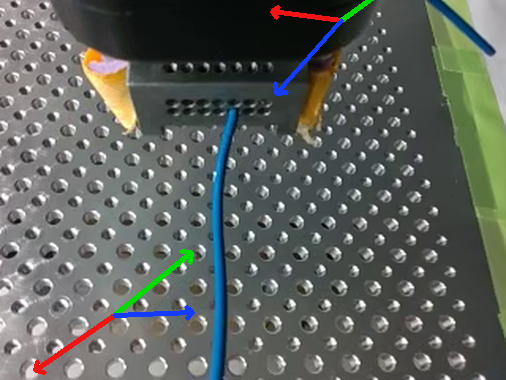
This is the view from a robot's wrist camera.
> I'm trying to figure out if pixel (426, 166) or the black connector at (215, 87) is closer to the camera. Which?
black connector at (215, 87)
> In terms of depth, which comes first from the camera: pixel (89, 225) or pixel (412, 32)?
pixel (89, 225)
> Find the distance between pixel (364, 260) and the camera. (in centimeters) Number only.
28.7
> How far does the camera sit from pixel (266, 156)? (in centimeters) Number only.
31.0
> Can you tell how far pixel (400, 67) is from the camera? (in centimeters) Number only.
37.2
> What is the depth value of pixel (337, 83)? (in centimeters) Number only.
35.2
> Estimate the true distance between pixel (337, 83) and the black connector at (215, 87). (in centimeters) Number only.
26.2
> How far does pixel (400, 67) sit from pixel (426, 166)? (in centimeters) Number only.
9.0
